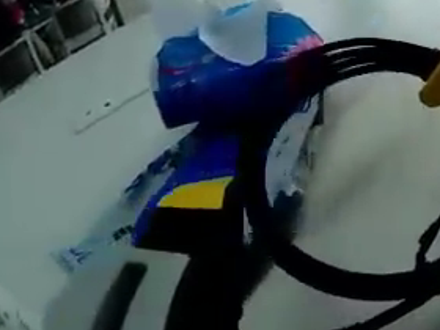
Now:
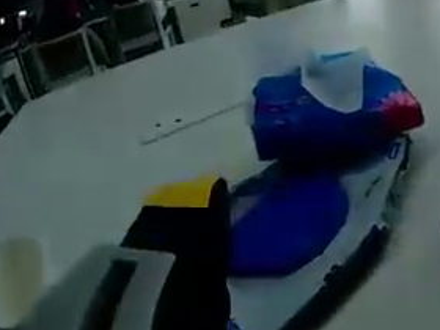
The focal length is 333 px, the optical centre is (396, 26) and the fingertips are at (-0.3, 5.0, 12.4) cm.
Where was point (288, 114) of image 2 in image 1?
[192, 75]
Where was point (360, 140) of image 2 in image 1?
[268, 95]
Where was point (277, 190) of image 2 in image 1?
[191, 161]
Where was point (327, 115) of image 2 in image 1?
[231, 70]
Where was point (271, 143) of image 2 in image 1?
[174, 108]
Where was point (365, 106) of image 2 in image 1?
[269, 55]
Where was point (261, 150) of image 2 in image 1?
[165, 116]
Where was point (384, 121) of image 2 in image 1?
[290, 70]
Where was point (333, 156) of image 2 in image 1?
[243, 116]
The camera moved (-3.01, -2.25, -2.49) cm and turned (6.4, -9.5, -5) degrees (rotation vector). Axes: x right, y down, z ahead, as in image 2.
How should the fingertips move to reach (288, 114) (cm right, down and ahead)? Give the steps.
Match in image 1: (192, 75)
Lens distortion: too large to triangulate
Depth ≈ 24.0 cm
Right of the camera ≈ -8.3 cm
Down from the camera ≈ 6.8 cm
From the fingertips = (right, down, depth) - fingertips = (-8.3, 6.8, 24.0) - (-0.3, 5.0, 12.4) = (-8.0, 1.8, 11.6) cm
If I closed now, would that point be between the fingertips? no
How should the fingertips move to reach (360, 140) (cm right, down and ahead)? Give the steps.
Match in image 1: (268, 95)
Lens distortion: too large to triangulate
Depth ≈ 24.7 cm
Right of the camera ≈ -2.8 cm
Down from the camera ≈ 8.9 cm
From the fingertips = (right, down, depth) - fingertips = (-2.8, 8.9, 24.7) - (-0.3, 5.0, 12.4) = (-2.5, 3.9, 12.3) cm
If I closed now, would that point be between the fingertips? no
